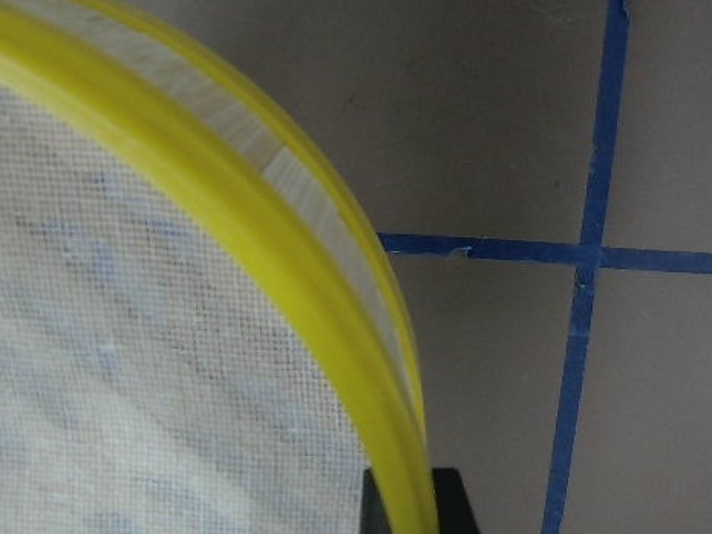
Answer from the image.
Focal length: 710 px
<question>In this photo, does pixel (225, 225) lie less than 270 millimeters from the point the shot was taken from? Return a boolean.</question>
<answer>true</answer>
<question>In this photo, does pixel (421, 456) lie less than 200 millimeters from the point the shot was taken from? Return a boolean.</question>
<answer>true</answer>
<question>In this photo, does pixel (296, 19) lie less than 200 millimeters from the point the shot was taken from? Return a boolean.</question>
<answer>false</answer>
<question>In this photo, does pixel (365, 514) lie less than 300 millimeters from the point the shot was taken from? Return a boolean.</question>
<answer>true</answer>
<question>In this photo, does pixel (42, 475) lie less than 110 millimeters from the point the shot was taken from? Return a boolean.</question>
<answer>false</answer>
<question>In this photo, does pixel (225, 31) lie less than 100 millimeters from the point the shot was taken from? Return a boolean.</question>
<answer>false</answer>
